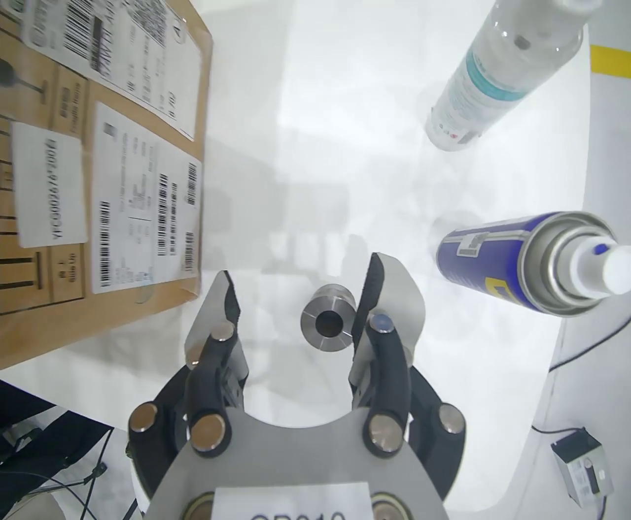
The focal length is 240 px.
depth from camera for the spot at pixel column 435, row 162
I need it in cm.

17.8 centimetres.

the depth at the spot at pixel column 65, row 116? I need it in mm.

99 millimetres.

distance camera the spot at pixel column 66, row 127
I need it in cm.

10.0 centimetres.

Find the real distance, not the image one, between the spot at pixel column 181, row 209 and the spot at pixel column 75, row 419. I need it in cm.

97.0 centimetres.

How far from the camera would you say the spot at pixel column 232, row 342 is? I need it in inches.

3.2 inches.

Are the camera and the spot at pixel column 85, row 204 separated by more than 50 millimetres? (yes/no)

Yes.

